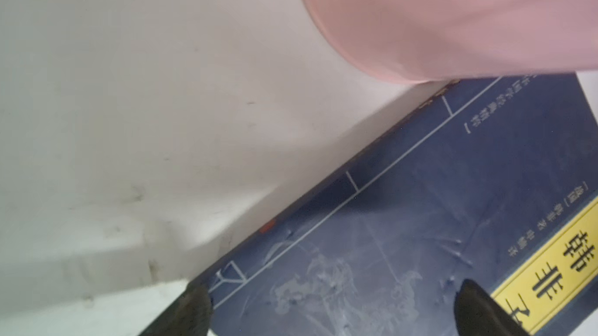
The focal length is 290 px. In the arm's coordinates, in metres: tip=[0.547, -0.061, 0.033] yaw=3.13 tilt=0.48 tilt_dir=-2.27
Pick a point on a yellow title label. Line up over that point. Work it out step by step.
Yellow title label: pixel (588, 243)
Spot straight below the gripper: (323, 270)
Error right in the picture: about 0.132 m
Error up in the picture: about -0.006 m (as if seen from straight overhead; perspective puts the point's pixel above the landing spot)
Picture right, in the arm's axes = (cos(yaw), sin(yaw)) = (cos(3.13), sin(3.13)) = (-1.000, 0.012)
Picture up, in the arm's axes = (-sin(yaw), cos(yaw)) = (-0.012, -1.000)
Move = error right * picture right + error up * picture up = 0.132 * (-1.000, 0.012) + (-0.006) * (-0.012, -1.000) = (-0.132, 0.008) m
Target = tip + move = (0.547, -0.061) + (-0.132, 0.008) = (0.415, -0.053) m
Length of the move = sqrt((-0.132)^2 + 0.008^2) = 0.132 m
Lined up before moving (within 0.02 m)? 0.132 >= 0.02, so no
